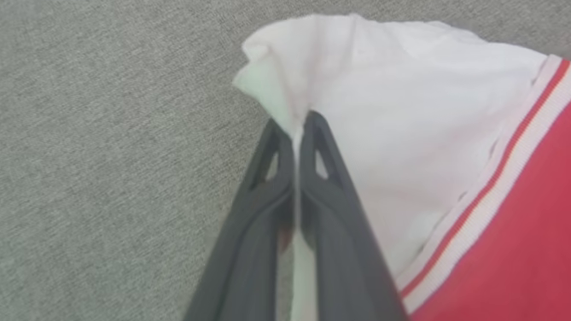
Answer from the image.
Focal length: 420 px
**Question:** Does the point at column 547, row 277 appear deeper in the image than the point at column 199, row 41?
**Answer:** No

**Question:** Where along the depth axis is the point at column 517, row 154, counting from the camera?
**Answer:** 17.6 cm

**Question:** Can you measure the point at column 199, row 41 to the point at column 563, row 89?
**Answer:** 16.9 cm

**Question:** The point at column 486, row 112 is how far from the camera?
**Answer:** 17.3 cm

